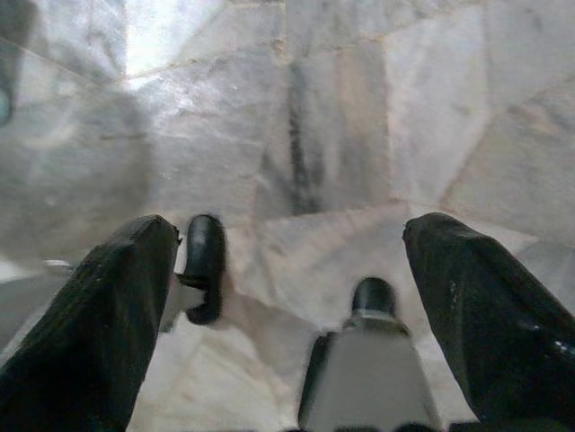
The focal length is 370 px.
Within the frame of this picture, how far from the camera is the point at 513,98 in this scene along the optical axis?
1.853 feet

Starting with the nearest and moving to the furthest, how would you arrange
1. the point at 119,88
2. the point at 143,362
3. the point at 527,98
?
the point at 143,362 < the point at 527,98 < the point at 119,88

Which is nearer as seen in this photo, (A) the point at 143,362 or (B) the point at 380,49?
(A) the point at 143,362

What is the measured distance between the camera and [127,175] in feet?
2.228

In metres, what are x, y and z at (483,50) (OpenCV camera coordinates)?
(0.309, -0.254, 0.570)

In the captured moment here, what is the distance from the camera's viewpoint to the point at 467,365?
75 mm

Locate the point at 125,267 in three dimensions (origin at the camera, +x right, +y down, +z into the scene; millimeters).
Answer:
(-32, 11, 73)

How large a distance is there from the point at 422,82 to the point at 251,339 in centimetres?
52.7

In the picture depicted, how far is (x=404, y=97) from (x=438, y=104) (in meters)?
0.055

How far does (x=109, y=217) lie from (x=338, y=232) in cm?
43.0

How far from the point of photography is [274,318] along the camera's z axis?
2.126 feet

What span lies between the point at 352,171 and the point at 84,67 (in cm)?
54.1

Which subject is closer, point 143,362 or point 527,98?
point 143,362

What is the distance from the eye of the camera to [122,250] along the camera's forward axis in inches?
3.06

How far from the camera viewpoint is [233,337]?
0.664 metres

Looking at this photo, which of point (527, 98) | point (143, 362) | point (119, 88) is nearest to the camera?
point (143, 362)

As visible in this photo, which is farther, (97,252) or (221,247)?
(221,247)

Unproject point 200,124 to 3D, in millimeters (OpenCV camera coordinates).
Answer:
(-154, -157, 651)

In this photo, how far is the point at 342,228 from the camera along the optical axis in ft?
2.039

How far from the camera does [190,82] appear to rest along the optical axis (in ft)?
2.135

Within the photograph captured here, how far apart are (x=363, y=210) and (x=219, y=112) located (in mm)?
303

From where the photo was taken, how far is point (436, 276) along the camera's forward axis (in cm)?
8.6

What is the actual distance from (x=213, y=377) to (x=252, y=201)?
1.100 feet
